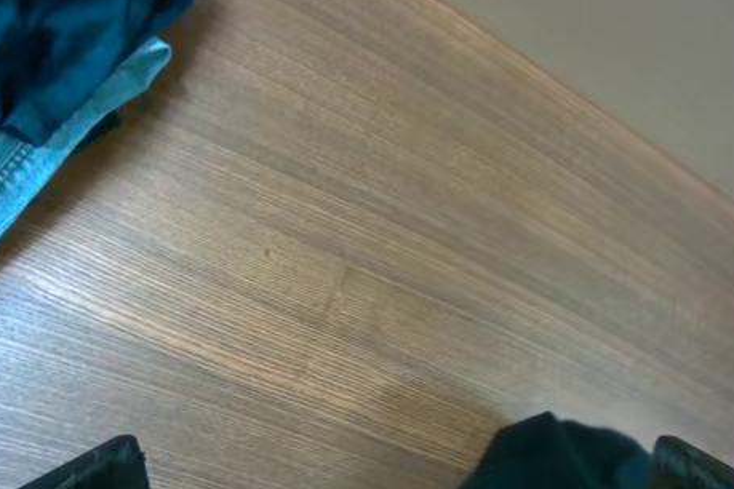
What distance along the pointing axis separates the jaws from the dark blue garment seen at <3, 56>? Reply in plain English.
Ignoring sideways offset, the dark blue garment seen at <3, 56> is ahead of the fingertips along the approach axis by 18.6 cm.
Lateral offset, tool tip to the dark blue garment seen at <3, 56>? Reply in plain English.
With respect to the gripper tips, the lateral displacement of the dark blue garment seen at <3, 56> is 18.2 cm left.
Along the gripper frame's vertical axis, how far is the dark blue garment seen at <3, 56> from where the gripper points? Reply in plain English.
Measured in the wrist cam image, the dark blue garment seen at <3, 56>'s vertical distance from the end effector's aim line is 6.0 cm up.
